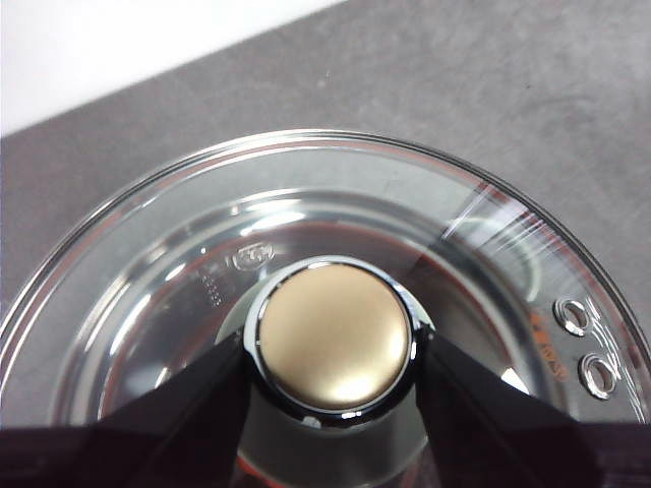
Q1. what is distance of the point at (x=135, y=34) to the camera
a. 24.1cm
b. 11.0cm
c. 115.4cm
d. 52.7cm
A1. d. 52.7cm

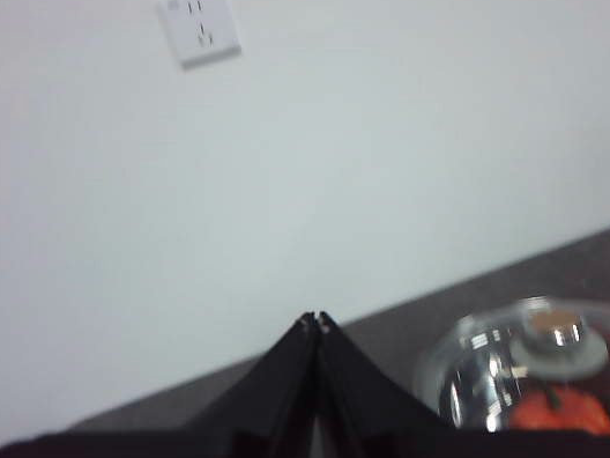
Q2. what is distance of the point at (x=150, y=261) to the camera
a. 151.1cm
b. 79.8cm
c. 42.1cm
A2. b. 79.8cm

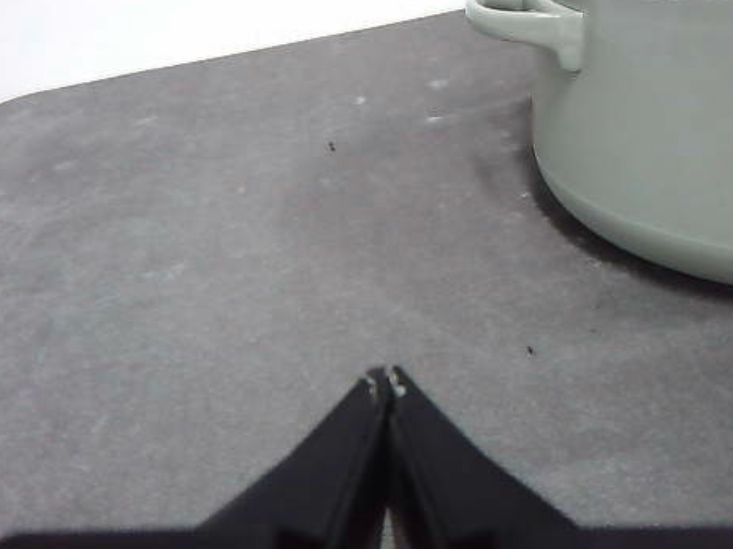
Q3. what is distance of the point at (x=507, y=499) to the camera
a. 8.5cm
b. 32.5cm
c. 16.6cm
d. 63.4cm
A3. a. 8.5cm

